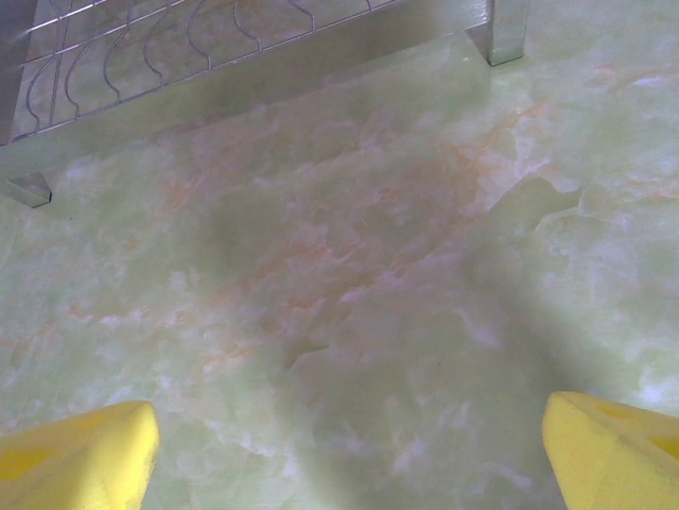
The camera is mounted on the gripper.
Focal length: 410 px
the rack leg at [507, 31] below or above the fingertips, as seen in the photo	above
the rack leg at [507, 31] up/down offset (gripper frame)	up: 9.1 cm
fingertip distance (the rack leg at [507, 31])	23.9 cm
